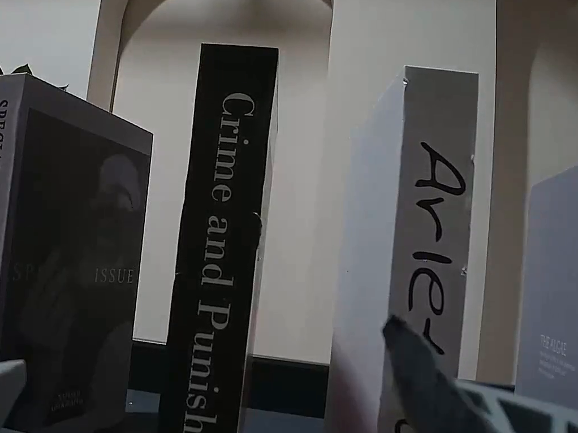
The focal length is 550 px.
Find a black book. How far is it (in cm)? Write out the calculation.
Position in the image: (227, 189)
Opposite edges: (177, 251), (259, 260)
Span in the image = sqrt((259 - 177)^2 + (260 - 251)^2) = 82 px
Real span ≈ 4.1 cm
Depth = focal length * real span / span in the image = 550 * 4.1 / 82 = 27.5 cm
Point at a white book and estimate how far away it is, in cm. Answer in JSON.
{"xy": [413, 158], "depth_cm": 27.9}
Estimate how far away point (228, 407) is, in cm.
26.9
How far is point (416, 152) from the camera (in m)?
0.28
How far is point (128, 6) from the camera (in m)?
2.07
